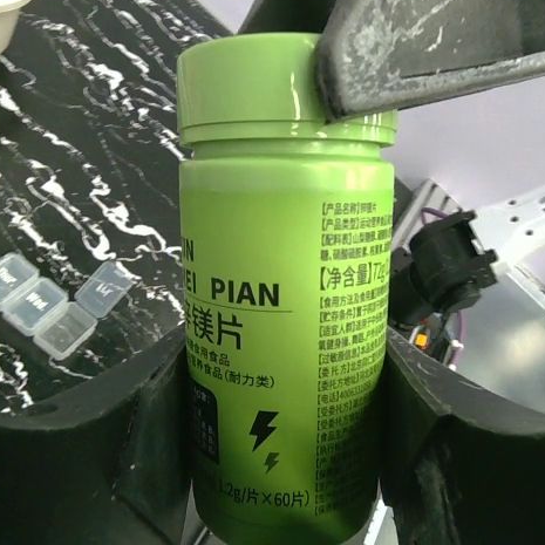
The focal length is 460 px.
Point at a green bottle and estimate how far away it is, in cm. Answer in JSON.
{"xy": [284, 217], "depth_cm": 8.4}
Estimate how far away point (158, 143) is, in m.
0.511
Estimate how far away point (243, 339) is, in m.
0.091
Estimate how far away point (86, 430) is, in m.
0.061
